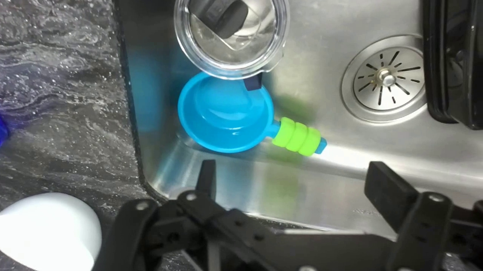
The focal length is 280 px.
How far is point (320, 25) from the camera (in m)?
0.31
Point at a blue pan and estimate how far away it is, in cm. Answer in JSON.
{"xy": [226, 112], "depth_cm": 38.9}
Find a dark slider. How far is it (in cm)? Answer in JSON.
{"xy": [220, 17], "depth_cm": 21.4}
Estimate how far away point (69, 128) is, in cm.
26.0
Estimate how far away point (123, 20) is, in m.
0.20
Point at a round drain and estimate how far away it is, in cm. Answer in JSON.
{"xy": [385, 81], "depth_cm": 34.6}
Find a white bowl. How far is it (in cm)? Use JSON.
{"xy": [49, 229], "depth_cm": 28.8}
